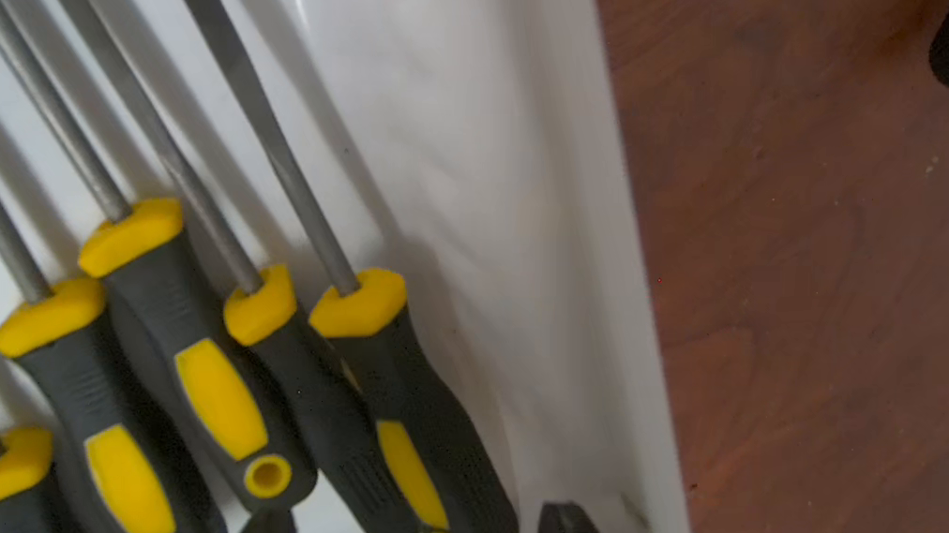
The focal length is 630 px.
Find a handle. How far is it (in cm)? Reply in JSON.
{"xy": [436, 458], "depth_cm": 11.6}
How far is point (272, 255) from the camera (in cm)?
11.8
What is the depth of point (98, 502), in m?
0.109
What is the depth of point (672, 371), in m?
0.168
